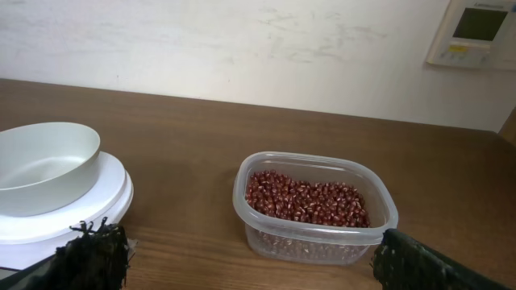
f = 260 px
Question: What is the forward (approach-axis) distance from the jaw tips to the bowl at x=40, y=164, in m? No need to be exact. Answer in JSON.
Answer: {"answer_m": 0.20}

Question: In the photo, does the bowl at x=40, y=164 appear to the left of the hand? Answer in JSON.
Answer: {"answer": true}

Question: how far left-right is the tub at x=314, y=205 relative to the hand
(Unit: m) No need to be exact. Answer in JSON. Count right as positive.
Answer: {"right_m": 0.06}

